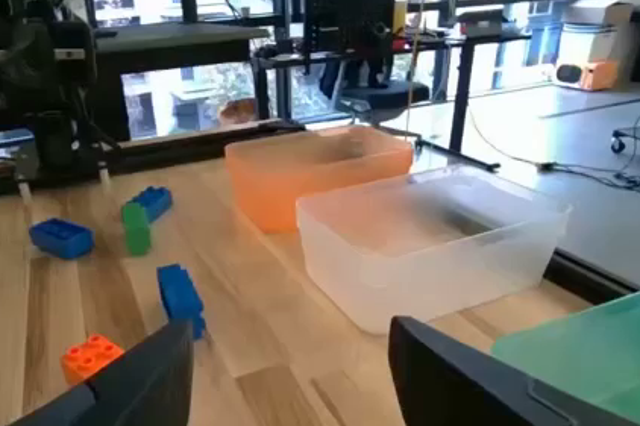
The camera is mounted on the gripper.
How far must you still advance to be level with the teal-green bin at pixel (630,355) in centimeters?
15.1cm
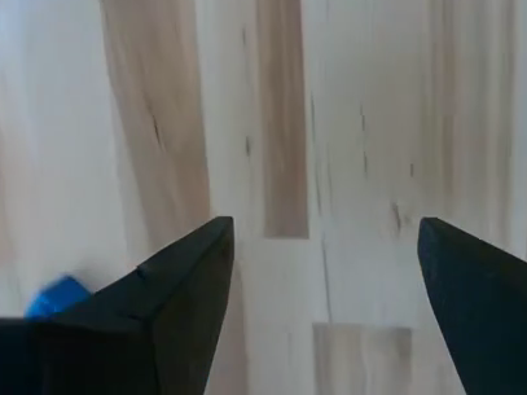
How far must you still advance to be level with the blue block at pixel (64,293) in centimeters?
7.4cm
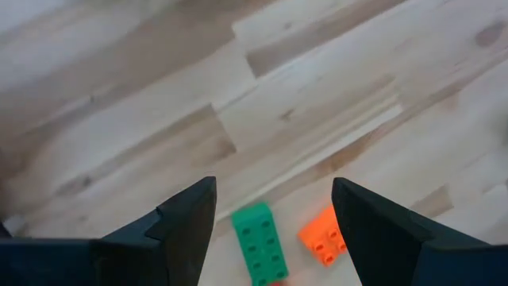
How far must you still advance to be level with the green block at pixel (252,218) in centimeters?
7.7cm
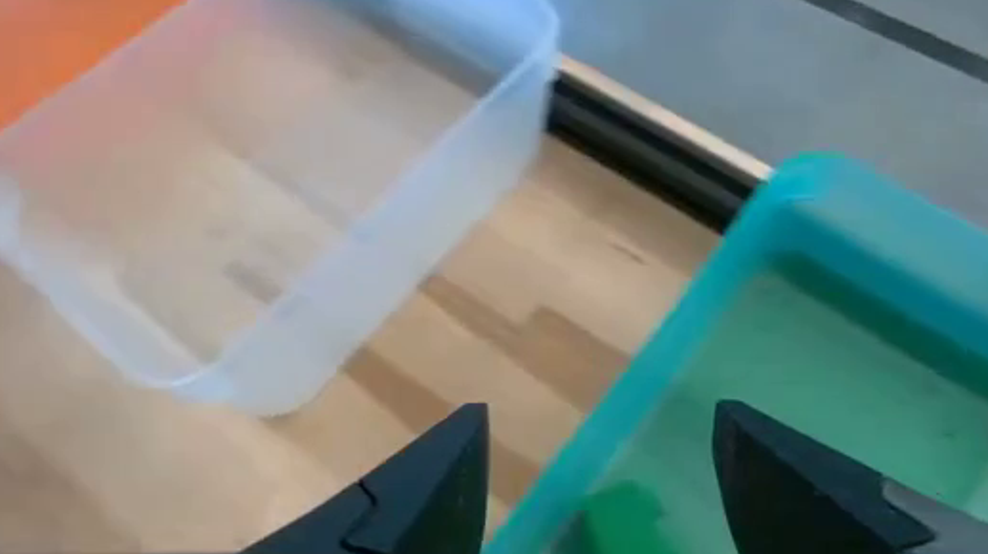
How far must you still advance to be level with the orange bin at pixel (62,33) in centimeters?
20.8cm
